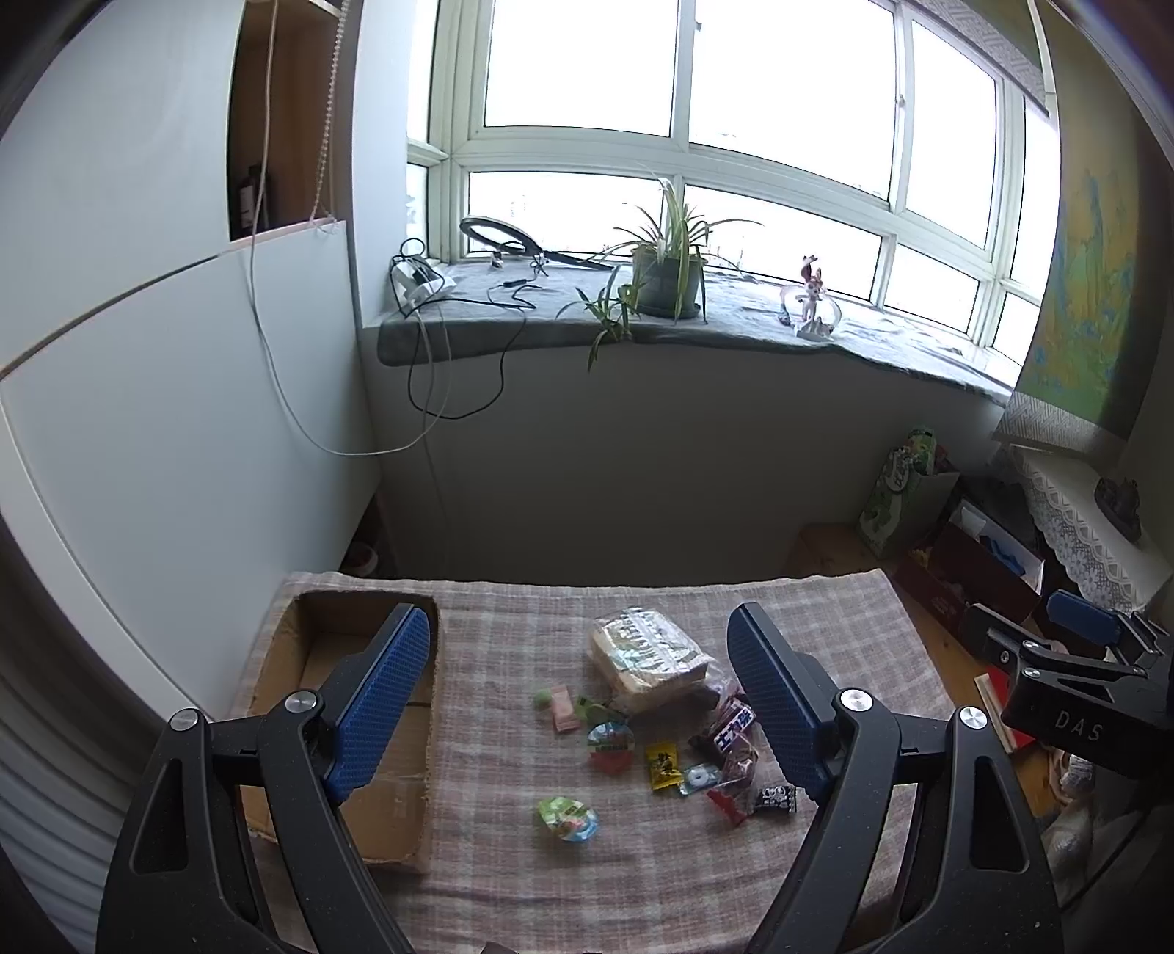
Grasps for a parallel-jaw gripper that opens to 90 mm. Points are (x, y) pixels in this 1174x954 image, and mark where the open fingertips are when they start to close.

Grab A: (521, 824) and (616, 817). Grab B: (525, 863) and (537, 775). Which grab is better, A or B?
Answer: A

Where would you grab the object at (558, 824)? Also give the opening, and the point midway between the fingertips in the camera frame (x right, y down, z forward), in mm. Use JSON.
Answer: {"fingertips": [[560, 853], [572, 789]], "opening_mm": 60, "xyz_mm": [-9, 270, 292]}

